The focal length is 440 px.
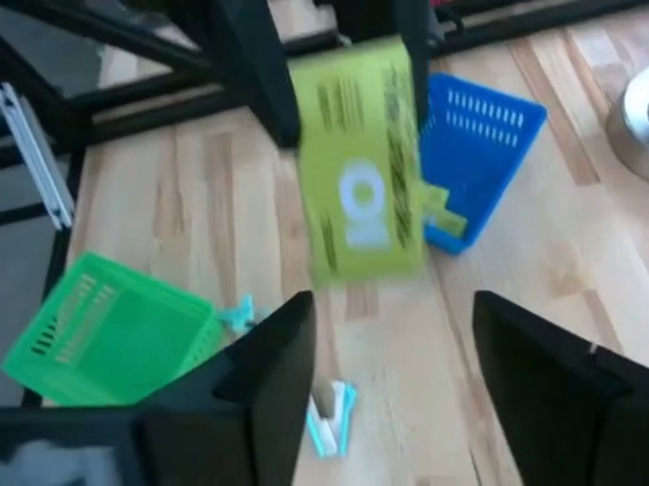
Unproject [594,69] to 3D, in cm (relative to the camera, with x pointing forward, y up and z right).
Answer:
(43.6, 18.3, 28.5)

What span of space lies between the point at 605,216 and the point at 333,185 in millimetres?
361

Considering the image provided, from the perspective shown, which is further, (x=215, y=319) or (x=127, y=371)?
(x=127, y=371)

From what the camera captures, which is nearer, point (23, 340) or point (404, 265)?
point (404, 265)

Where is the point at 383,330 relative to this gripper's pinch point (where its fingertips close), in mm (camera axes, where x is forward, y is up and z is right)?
(263, -56, 30)

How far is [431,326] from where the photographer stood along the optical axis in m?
0.36

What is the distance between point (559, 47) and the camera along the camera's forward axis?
0.46 meters

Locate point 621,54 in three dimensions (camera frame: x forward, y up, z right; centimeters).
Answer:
(43.6, 20.1, 31.5)

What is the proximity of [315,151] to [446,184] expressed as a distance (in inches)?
13.54

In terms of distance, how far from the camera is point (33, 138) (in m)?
0.49

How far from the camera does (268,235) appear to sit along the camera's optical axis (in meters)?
0.44

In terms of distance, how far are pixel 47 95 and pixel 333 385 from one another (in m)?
0.43

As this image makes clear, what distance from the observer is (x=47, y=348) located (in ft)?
1.32

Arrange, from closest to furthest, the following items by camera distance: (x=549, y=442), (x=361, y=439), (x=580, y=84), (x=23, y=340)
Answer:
1. (x=549, y=442)
2. (x=361, y=439)
3. (x=23, y=340)
4. (x=580, y=84)

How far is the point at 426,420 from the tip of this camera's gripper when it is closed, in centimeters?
25.9

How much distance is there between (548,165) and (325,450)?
32.1 centimetres

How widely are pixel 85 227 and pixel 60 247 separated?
3.3 cm

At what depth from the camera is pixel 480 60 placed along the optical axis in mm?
479

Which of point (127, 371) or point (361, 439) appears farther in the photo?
point (127, 371)

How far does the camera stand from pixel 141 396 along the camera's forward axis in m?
0.40

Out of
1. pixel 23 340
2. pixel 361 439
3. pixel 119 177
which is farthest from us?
pixel 119 177

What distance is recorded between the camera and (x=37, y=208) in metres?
1.75

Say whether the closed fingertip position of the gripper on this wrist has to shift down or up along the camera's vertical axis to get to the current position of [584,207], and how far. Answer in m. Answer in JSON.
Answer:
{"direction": "up", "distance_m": 0.050}

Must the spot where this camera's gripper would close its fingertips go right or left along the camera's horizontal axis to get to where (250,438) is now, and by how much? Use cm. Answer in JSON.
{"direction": "left", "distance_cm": 3.0}

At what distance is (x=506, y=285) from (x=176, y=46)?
0.40 metres

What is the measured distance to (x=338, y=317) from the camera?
1.265 ft

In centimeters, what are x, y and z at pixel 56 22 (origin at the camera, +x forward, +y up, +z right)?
(41.9, 20.1, -24.3)
